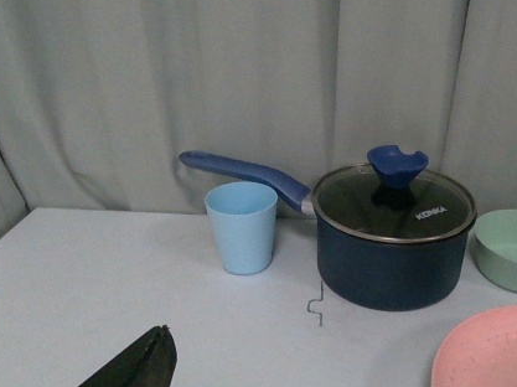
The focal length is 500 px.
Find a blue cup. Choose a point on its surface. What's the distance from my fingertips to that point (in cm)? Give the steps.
Where the fingertips would meet: at (364, 331), depth ≈ 10.2 cm
Blue cup: at (237, 200), depth ≈ 55.7 cm
Forward = object depth - fingertip depth = 55.7 - 10.2 = 45.5 cm
Right of the fingertips ≈ -10.3 cm
Down from the fingertips ≈ -5.1 cm
Distance = √(forward² + right² + down²) = √(45.5² + (-10.3)² + (-5.1)²) = 46.9 cm
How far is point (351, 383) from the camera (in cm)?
42.3
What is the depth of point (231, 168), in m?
0.568
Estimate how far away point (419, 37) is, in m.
0.500
